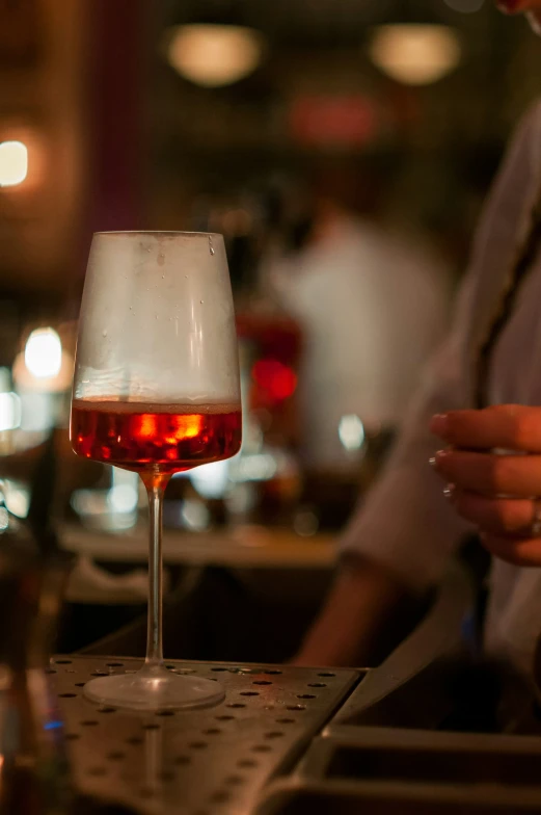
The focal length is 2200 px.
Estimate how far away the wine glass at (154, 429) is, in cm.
110.6
